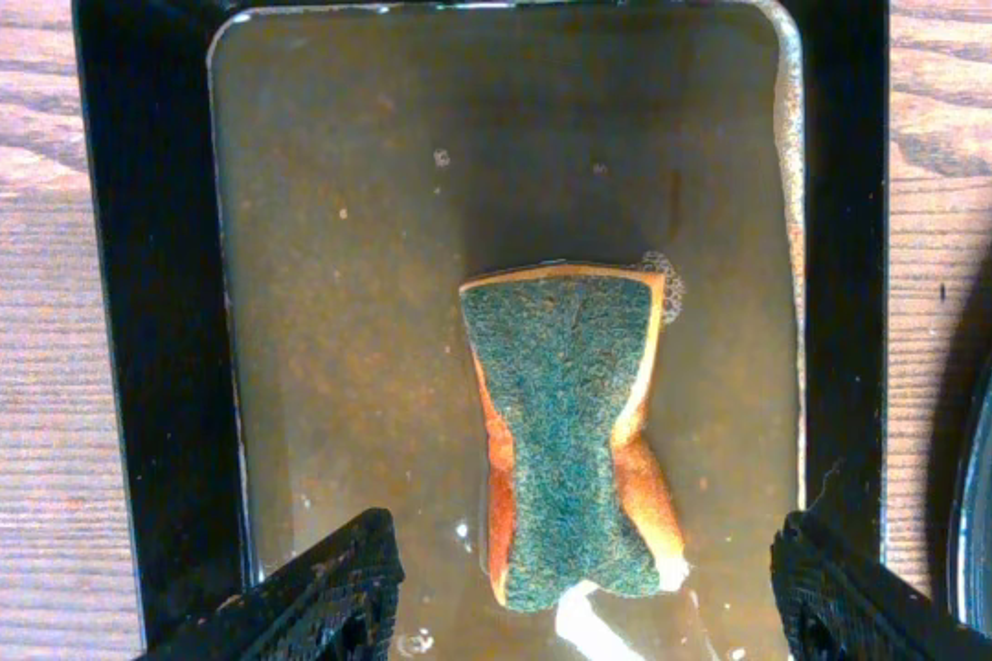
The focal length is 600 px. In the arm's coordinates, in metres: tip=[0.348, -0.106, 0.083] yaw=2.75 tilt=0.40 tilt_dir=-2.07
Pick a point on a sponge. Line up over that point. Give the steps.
Sponge: at (564, 320)
Going straight down, the gripper lands at: (573, 451)
Gap right in the image ≈ -0.002 m
Gap up in the image ≈ 0.033 m
Image right, in the arm's axes = (cos(yaw), sin(yaw)) = (cos(2.75), sin(2.75)) = (-0.924, 0.382)
Image up, in the arm's axes = (-sin(yaw), cos(yaw)) = (-0.382, -0.924)
Move = gap right × image right + gap up × image up = -0.002 × (-0.924, 0.382) + 0.033 × (-0.382, -0.924) = (-0.011, -0.031) m
New position = tip + move = (0.348, -0.106) + (-0.011, -0.031) = (0.337, -0.137) m
Distance to move = √((-0.011)² + (-0.031)²) = 0.033 m
Lined up to begin with (within 0.02 m)? 0.033 ≥ 0.02, so no
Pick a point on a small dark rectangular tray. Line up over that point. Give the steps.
Small dark rectangular tray: at (144, 39)
Going straight down, the gripper lands at: (573, 451)
Gap right in the image ≈ -0.107 m
Gap up in the image ≈ 0.102 m
Image right, in the arm's axes = (cos(yaw), sin(yaw)) = (cos(2.75), sin(2.75)) = (-0.924, 0.382)
Image up, in the arm's axes = (-sin(yaw), cos(yaw)) = (-0.382, -0.924)
Move = gap right × image right + gap up × image up = -0.107 × (-0.924, 0.382) + 0.102 × (-0.382, -0.924) = (0.060, -0.135) m
New position = tip + move = (0.348, -0.106) + (0.060, -0.135) = (0.408, -0.241) m
Distance to move = √(0.060² + (-0.135)²) = 0.148 m
Lined up to begin with (within 0.02 m)? 0.148 ≥ 0.02, so no
